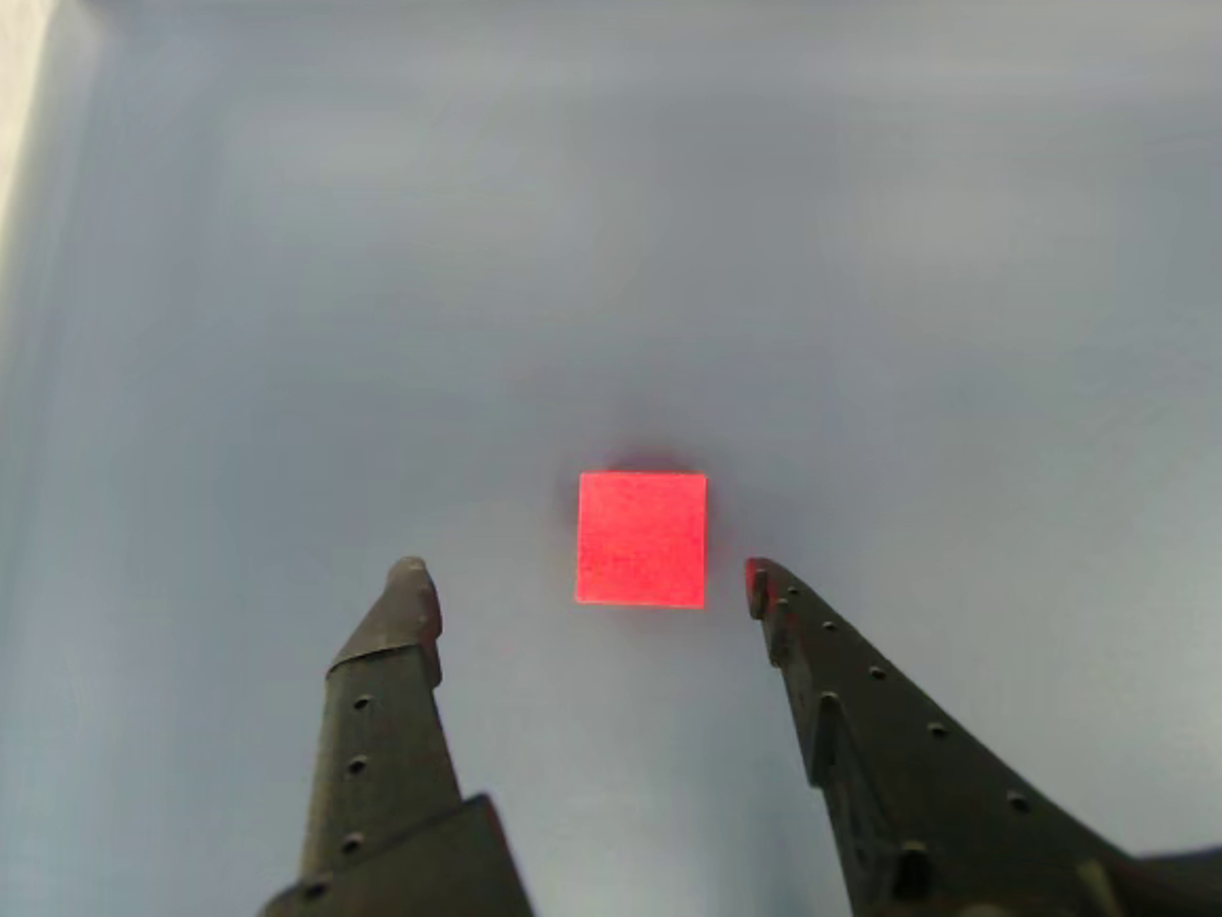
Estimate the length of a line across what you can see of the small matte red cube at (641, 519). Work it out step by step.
Physical size: about 3.4 cm
Opposite edges: (641, 471), (641, 606)
Size in pixels = 606 - 471 = 135 px
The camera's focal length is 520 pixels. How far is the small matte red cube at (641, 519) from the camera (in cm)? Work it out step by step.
Distance from the camera = focal length * physical size / size in pixels = 520 * 3.4 / 135 = 13.1 cm
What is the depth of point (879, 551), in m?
0.162
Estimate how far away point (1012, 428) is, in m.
0.164
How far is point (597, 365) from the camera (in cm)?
17.0
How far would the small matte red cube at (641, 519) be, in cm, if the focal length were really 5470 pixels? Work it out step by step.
Distance from the camera = focal length * physical size / size in pixels = 5470 * 3.4 / 135 = 137.8 cm
